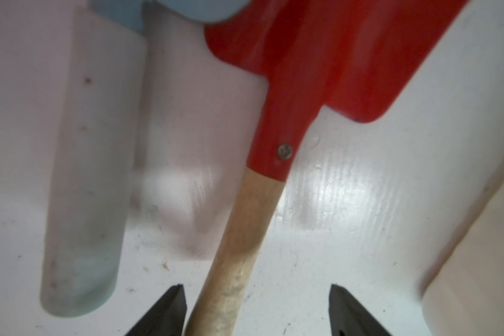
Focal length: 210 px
How distant is the red shovel from the gripper fingertips (cm)? Just the number. 9.5
left or right for the pale handle at (84, 223) left
Sighting down the gripper, is the storage box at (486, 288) within 4.6 cm of that line? Return a boolean. false
Tell me how far the end effector's fingertips are from the wooden handle at (234, 255). Answer in cm. Just the number. 2.9
How far back from the lens is the pale handle at (84, 223) (cm)? Just the number. 6.7
